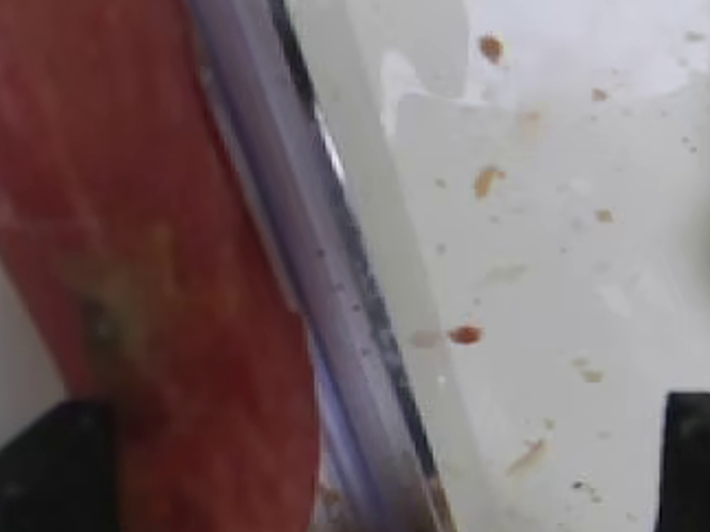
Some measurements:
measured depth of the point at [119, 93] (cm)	11.8
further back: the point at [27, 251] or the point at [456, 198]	point at [456, 198]
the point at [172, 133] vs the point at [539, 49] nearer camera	point at [172, 133]
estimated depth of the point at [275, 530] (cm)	13.3
